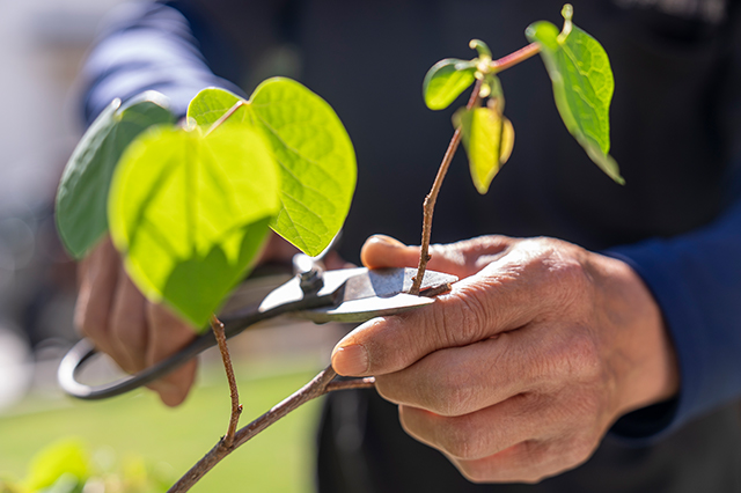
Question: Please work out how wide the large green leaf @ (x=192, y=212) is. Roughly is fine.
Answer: ~0.06 meters.

